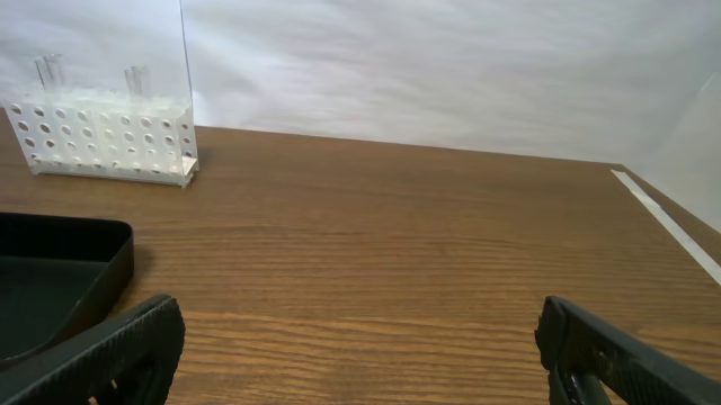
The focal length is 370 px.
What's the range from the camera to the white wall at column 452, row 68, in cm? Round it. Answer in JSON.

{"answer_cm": 57}

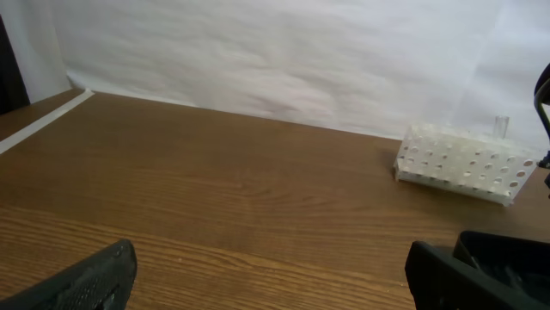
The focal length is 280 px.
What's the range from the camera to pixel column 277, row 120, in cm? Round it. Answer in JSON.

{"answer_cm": 64}

